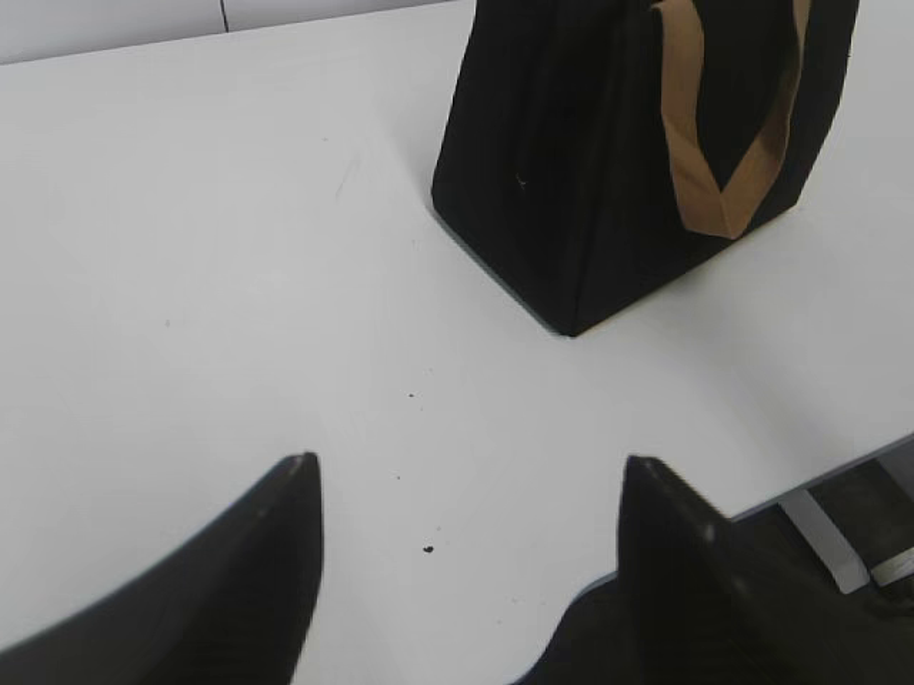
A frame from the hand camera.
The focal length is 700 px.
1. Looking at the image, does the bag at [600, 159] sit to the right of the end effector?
yes
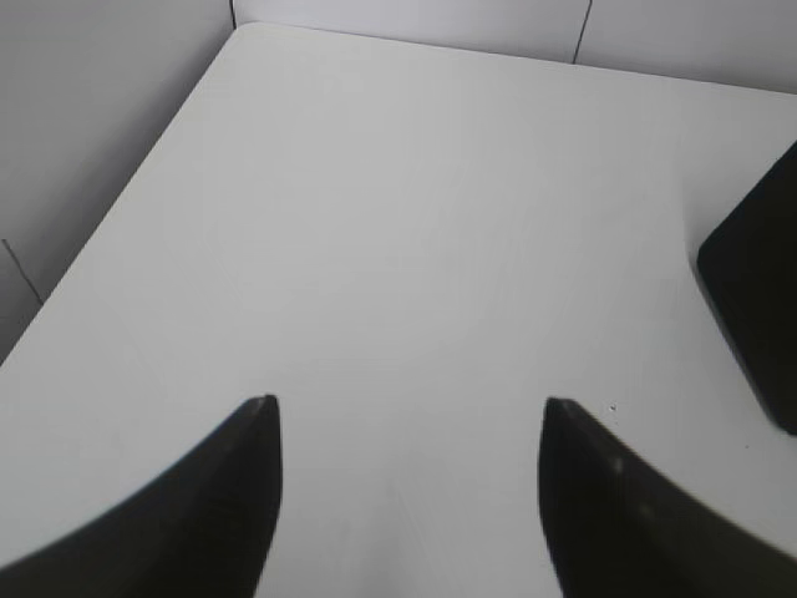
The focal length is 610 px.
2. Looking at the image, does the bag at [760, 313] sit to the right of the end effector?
yes
